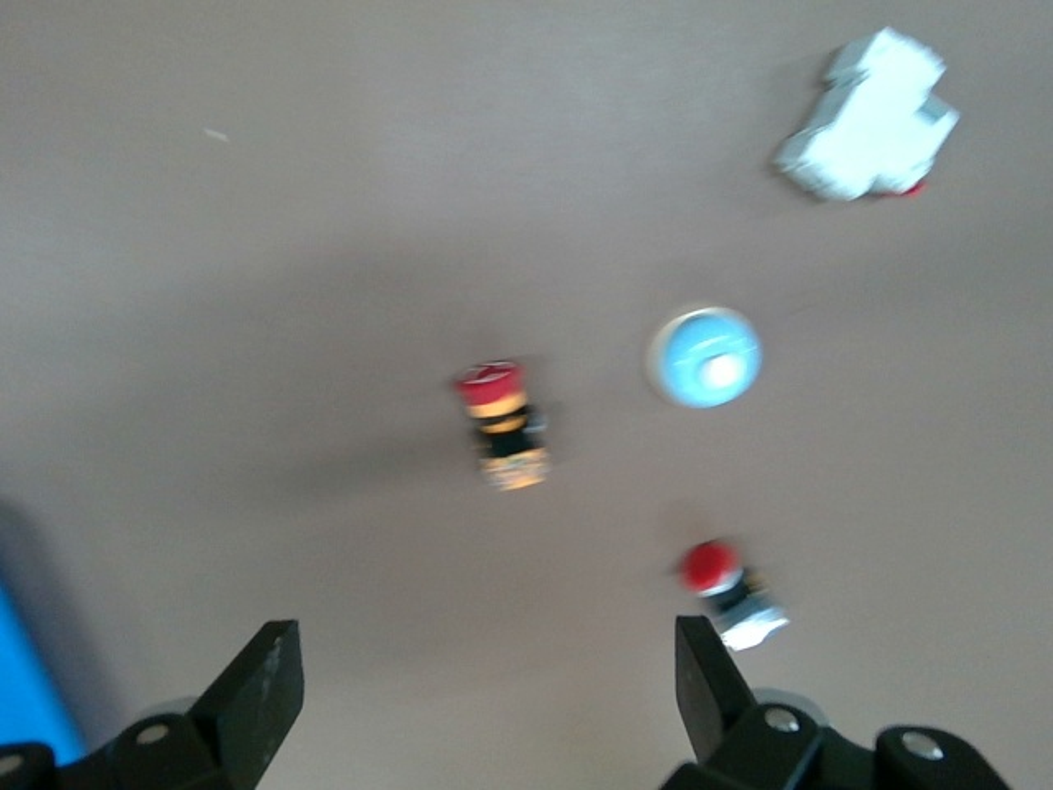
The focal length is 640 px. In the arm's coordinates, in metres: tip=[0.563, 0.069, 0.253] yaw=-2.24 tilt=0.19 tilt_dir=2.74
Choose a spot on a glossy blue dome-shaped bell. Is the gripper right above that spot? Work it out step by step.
Glossy blue dome-shaped bell: at (703, 357)
Spot straight below the gripper: (488, 385)
Gap right in the picture ~ 0.128 m
Gap up in the picture ~ 0.015 m
Picture right, in the arm's axes = (cos(yaw), sin(yaw)) = (cos(-2.24), sin(-2.24)) = (-0.620, -0.784)
Picture up, in the arm's axes = (-sin(yaw), cos(yaw)) = (0.784, -0.620)
Move = gap right * picture right + gap up * picture up = 0.128 * (-0.620, -0.784) + 0.015 * (0.784, -0.620) = (-0.068, -0.110) m
Goal = tip + move = (0.563, 0.069) + (-0.068, -0.110) = (0.495, -0.041) m
Distance to move = sqrt((-0.068)**2 + (-0.110)**2) = 0.129 m
Lined up (within 0.02 m)? 0.129 >= 0.02, so no
